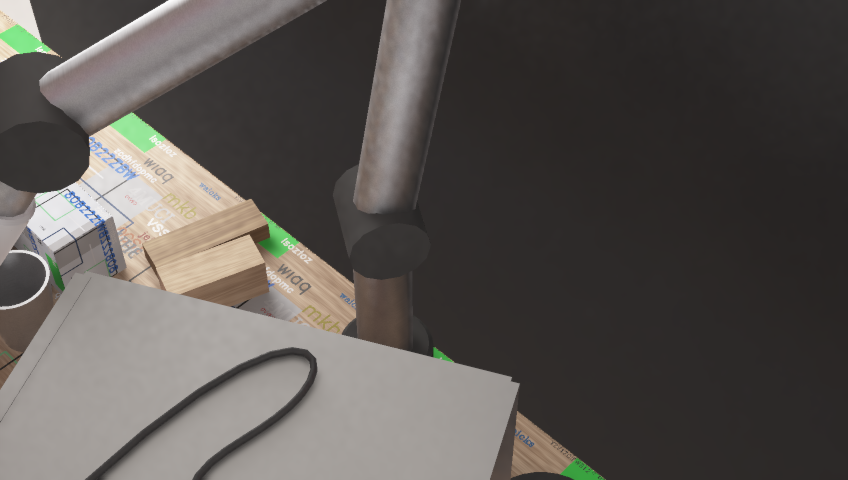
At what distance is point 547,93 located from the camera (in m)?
1.087

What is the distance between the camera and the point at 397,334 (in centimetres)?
108.1

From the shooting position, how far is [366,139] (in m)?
0.931

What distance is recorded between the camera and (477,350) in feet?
4.719

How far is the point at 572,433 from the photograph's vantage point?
1387 mm

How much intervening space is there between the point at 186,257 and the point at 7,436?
0.475m

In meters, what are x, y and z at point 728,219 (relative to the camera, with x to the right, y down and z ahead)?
(0.244, -0.016, 1.010)

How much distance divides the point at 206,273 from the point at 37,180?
34.1 cm

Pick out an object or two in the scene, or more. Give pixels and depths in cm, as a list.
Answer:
- cup (17, 289): 117.1 cm

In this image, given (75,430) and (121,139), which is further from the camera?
(121,139)

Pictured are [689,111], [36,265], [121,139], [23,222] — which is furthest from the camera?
[121,139]

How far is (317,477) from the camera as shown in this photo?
2.298ft

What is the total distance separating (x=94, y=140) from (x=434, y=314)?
42.8cm

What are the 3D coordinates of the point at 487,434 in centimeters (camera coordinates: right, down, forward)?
(3.6, 11.1, 71.8)

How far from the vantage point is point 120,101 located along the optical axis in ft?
2.695

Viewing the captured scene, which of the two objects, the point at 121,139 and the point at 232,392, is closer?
the point at 232,392

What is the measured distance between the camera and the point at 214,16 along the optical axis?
0.797 m

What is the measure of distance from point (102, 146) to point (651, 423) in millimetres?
641
